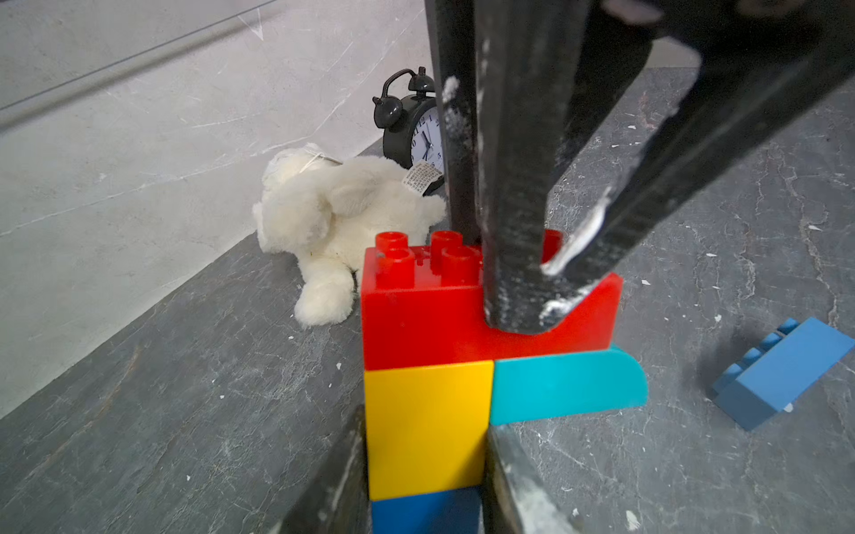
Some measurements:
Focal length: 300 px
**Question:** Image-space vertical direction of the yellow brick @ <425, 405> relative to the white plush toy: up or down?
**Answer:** down

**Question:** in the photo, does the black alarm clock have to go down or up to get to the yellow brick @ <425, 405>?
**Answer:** down

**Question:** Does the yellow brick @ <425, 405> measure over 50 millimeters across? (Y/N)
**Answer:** N.

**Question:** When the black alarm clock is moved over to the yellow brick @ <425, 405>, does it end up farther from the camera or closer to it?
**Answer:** closer

